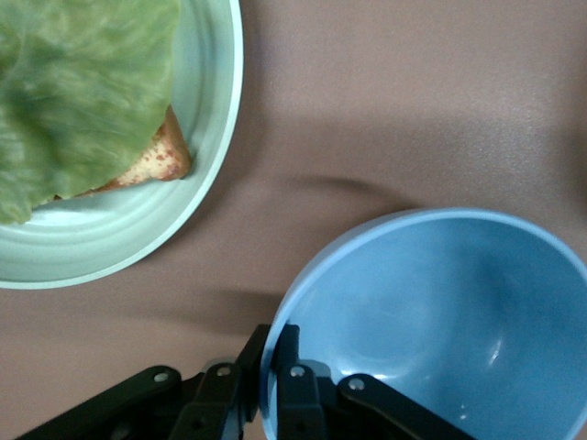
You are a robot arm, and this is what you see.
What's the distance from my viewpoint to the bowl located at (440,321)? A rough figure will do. About 18 centimeters from the camera.
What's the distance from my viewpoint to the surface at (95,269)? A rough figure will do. About 16 centimeters from the camera.
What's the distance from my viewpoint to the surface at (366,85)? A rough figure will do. About 16 centimeters from the camera.
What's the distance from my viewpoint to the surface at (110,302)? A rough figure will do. About 19 centimeters from the camera.
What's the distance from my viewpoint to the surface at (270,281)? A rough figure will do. About 19 centimeters from the camera.
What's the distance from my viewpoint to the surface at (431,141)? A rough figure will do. About 16 centimeters from the camera.
